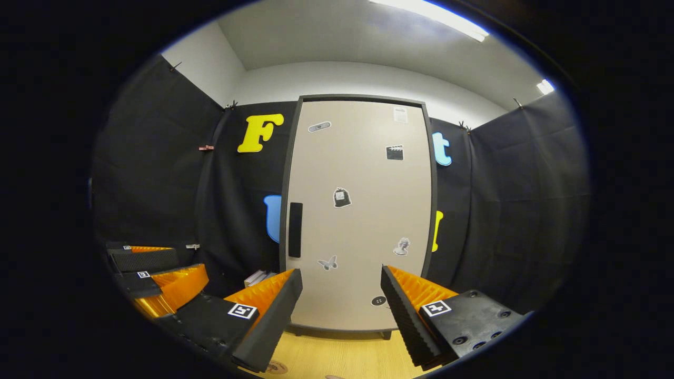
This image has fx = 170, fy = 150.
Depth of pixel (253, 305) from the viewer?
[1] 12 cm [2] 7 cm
[2] 7 cm
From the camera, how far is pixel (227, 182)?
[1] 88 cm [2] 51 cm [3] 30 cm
[1] 88 cm
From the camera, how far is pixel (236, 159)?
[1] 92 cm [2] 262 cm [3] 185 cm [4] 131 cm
[1] 92 cm
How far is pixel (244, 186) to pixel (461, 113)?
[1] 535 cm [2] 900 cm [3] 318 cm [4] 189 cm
[4] 189 cm
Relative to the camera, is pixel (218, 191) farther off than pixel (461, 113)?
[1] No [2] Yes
[1] No
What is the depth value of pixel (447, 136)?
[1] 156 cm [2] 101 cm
[2] 101 cm
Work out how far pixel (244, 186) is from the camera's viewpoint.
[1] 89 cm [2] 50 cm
[1] 89 cm
